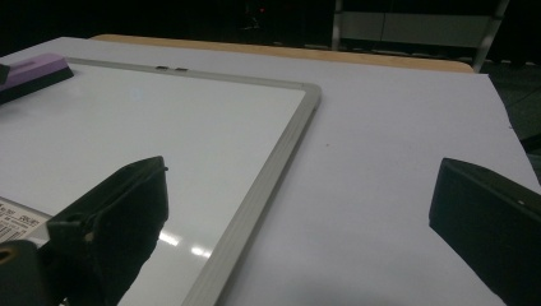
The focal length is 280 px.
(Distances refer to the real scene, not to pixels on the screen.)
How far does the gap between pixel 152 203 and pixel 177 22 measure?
1.606 metres

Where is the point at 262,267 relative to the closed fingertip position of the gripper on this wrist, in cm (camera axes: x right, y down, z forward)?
(-1.4, 6.2, 5.4)

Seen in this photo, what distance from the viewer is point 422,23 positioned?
4.712ft

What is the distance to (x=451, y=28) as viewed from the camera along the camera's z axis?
139.5 centimetres

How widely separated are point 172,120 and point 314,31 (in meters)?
1.734

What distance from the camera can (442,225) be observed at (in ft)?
0.284

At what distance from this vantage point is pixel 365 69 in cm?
38.1

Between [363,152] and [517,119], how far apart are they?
1612mm

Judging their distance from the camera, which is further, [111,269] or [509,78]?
[509,78]

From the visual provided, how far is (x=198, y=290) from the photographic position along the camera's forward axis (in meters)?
0.150

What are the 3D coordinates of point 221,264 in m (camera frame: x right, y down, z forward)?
(-0.028, 0.065, 0.161)

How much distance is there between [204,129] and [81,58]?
0.377 metres

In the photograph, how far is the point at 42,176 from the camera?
236 millimetres

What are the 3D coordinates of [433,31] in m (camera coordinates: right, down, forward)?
(0.852, -0.635, 1.437)

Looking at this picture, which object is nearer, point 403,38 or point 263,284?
point 263,284

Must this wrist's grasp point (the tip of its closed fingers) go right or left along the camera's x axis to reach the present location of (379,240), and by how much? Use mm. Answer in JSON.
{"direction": "right", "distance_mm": 61}

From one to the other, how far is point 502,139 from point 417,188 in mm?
111

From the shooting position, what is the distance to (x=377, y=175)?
221mm

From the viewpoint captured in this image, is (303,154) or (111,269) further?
(303,154)

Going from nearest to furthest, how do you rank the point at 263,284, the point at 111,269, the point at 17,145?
the point at 111,269 → the point at 263,284 → the point at 17,145

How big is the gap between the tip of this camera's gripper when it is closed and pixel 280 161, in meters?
0.116

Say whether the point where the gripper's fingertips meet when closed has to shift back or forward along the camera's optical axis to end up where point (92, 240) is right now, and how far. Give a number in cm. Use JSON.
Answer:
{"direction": "back", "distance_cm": 5.7}

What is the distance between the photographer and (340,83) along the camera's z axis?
0.350 meters

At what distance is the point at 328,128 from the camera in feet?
0.904

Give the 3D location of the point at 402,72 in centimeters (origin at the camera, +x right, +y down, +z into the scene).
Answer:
(17.6, -10.7, 36.7)

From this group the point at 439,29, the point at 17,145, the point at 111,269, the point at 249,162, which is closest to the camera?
the point at 111,269

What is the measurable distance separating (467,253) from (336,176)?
0.145m
